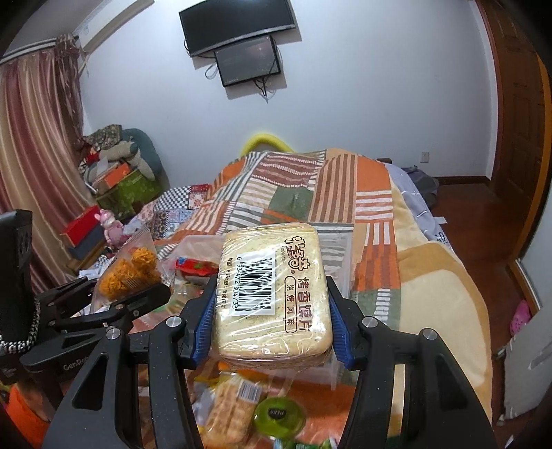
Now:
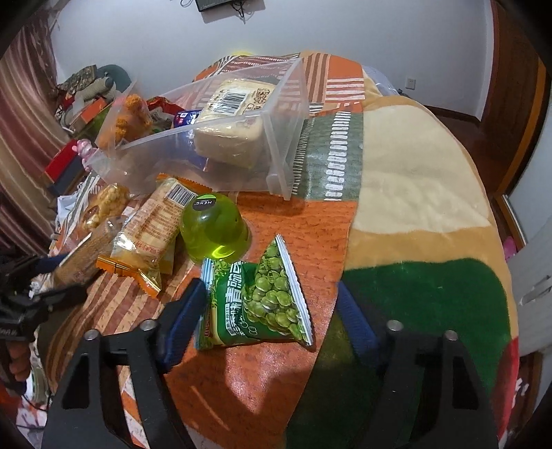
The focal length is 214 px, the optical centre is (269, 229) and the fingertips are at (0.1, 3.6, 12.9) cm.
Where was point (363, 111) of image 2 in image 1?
[399, 279]
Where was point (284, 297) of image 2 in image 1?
out of view
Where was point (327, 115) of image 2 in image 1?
[368, 289]
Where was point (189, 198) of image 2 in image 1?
[254, 393]
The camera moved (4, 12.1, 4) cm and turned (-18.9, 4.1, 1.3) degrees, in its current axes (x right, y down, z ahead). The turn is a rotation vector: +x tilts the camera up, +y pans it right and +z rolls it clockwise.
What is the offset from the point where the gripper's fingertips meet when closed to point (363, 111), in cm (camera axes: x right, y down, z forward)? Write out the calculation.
Same point in image 1: (399, 279)
Lens distortion: too large to triangulate
Estimated depth ≈ 20.0 cm
Right of the camera ≈ 10.8 cm
Down from the camera ≈ -13.6 cm
From the fingertips = (right, down, depth) − fingertips = (10.8, -13.6, 20.0) − (0.1, 3.6, 12.9) = (10.7, -17.2, 7.1) cm
Between the fingers? no
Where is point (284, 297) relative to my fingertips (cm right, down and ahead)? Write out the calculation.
Same point in image 1: out of view, so can't triangulate
Estimated depth ≈ 9.4 cm
Right of the camera = (x − centre x) × depth ÷ focal length = (284 − 269) × 9.4 ÷ 214 = 0.7 cm
Down from the camera = (y − centre y) × depth ÷ focal length = (297 − 229) × 9.4 ÷ 214 = 3.0 cm
From the fingertips = (right, down, depth) − fingertips = (0.7, 3.0, 9.4) − (0.1, 3.6, 12.9) = (0.6, -0.6, -3.5) cm
Between the fingers? maybe
